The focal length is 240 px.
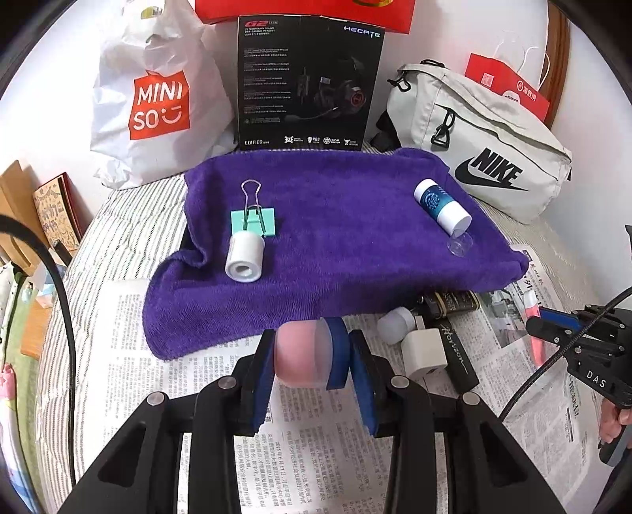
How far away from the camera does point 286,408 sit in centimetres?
13.9

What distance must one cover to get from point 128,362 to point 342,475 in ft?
0.567

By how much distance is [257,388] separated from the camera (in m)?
0.074

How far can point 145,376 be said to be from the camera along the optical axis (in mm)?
136

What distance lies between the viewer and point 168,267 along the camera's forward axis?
6.06 inches

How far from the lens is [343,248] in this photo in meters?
0.223

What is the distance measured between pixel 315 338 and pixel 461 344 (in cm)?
13.6

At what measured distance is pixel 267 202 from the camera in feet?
0.845

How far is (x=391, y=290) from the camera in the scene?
0.167m

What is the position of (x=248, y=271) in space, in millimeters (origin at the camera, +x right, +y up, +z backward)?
(-49, 2, -182)

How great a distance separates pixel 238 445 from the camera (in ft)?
0.390

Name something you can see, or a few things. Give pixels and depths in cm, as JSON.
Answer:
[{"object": "pink round-ended container", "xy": [302, 354], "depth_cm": 10.3}, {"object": "newspaper", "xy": [316, 455], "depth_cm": 11.9}, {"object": "purple towel", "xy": [336, 237], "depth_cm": 23.2}]

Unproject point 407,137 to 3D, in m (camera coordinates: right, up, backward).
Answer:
(0.163, 0.235, -0.343)

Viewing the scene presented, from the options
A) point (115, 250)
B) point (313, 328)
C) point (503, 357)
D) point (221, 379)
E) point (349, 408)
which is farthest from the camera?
point (115, 250)

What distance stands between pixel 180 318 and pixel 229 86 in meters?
0.331

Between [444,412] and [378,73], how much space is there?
0.498 metres

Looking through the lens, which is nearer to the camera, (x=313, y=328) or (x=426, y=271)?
(x=313, y=328)

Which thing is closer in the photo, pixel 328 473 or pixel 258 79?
pixel 328 473
